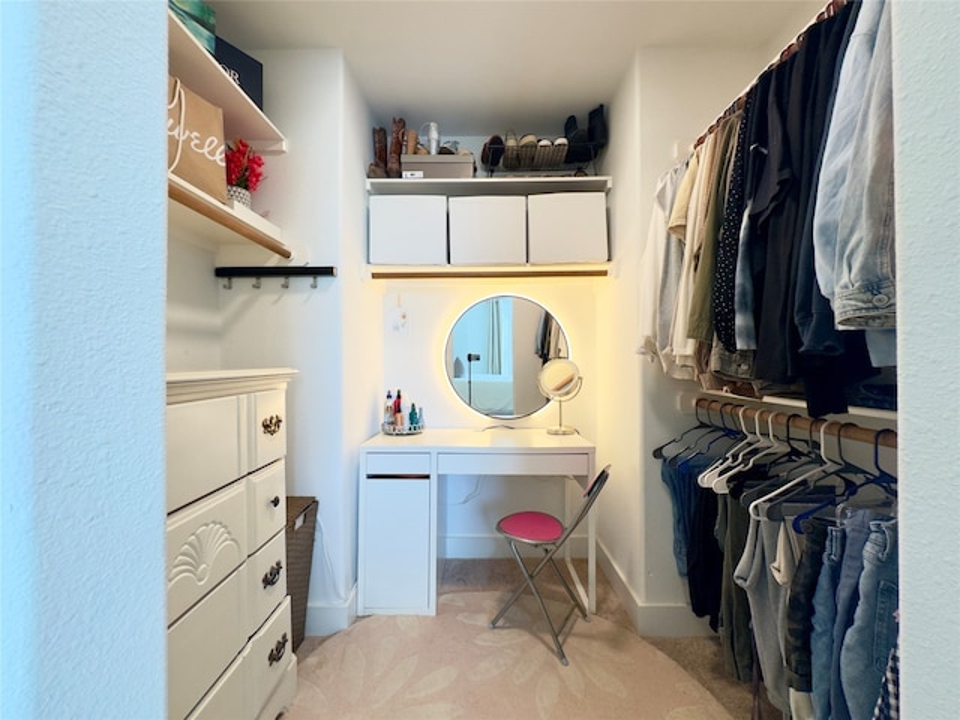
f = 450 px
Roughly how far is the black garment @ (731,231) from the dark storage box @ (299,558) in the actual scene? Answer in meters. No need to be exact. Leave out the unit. 1.9
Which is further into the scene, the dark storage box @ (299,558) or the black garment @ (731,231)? dark storage box
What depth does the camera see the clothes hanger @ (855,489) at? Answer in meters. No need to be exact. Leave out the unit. 1.2
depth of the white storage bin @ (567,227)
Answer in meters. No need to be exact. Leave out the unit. 2.2
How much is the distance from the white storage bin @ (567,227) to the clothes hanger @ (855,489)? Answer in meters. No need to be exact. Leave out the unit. 1.5
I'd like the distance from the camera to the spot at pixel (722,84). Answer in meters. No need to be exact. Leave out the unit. 1.9
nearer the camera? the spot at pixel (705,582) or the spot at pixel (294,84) spot at pixel (705,582)
